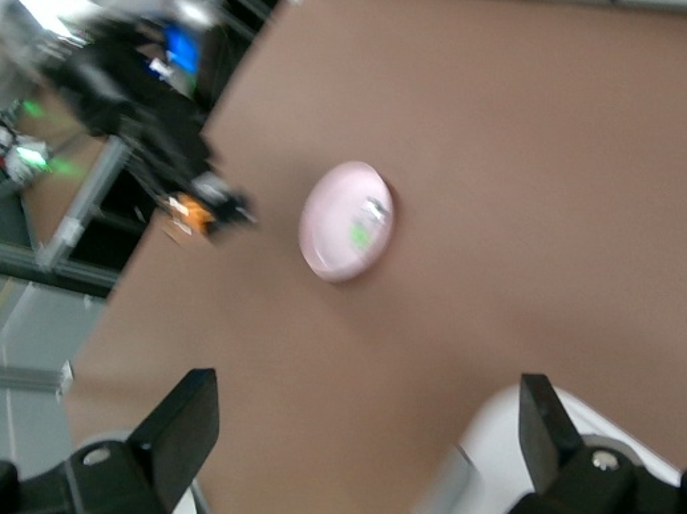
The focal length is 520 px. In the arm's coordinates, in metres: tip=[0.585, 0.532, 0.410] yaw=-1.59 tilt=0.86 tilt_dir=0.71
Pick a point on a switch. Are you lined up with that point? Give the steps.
Switch: at (192, 217)
Spot straight below the gripper: (676, 428)
Offset right in the image ≈ -0.277 m
Offset up in the image ≈ 0.170 m
Image right, in the arm's axes = (cos(yaw), sin(yaw)) = (cos(-1.59), sin(-1.59)) = (-0.019, -1.000)
Image up, in the arm's axes = (-sin(yaw), cos(yaw)) = (1.000, -0.019)
Move = offset right · image right + offset up · image up = -0.277 · (-0.019, -1.000) + 0.170 · (1.000, -0.019) = (0.175, 0.274) m
Target = tip + move = (0.585, 0.532) + (0.175, 0.274) = (0.760, 0.806) m
Length of the move = √(0.175² + 0.274²) = 0.325 m
Lined up (within 0.02 m)? 0.325 ≥ 0.02, so no
